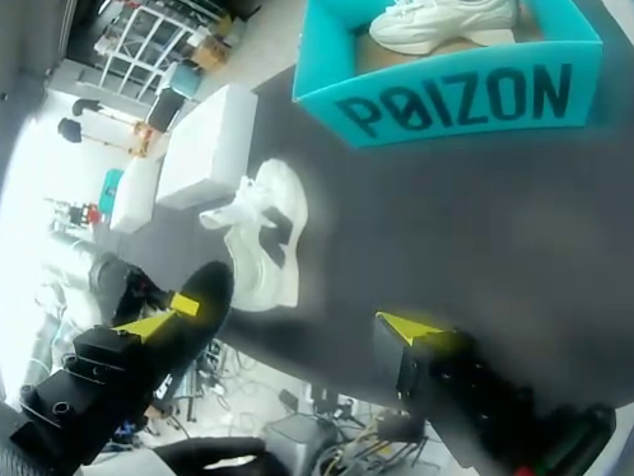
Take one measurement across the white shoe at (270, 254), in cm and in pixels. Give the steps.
Physical span ≈ 24.9 cm
Opposite edges: (242, 178), (289, 306)
Apparent span = sqrt((289 - 242)^2 + (306 - 178)^2) = 136 px
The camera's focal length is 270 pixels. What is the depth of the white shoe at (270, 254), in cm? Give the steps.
Distance = focal length * physical span / apparent span = 270 * 24.9 / 136 = 49.4 cm
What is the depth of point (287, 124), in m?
0.589
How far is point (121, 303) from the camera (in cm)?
36.0
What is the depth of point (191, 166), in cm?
67.5
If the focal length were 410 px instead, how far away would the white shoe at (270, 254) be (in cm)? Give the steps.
Distance = focal length * physical span / apparent span = 410 * 24.9 / 136 = 75.1 cm
